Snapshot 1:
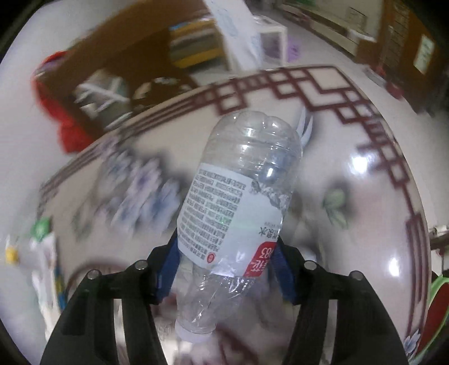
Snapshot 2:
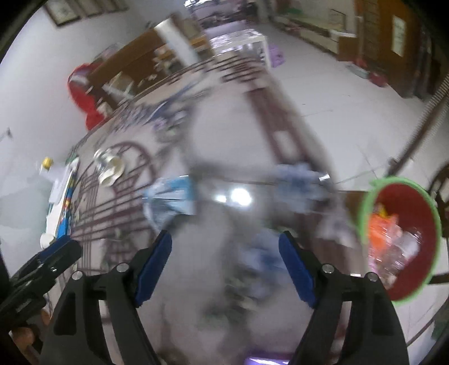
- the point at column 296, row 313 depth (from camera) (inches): 5.3
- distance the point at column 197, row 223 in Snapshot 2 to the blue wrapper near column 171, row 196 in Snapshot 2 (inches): 1.8
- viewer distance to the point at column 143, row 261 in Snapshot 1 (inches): 3.0
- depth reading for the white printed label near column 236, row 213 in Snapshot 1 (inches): 3.2
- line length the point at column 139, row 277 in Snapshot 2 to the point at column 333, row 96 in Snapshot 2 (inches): 67.3
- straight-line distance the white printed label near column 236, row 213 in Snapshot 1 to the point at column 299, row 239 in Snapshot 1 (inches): 3.8
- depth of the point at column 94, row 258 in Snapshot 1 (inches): 7.5
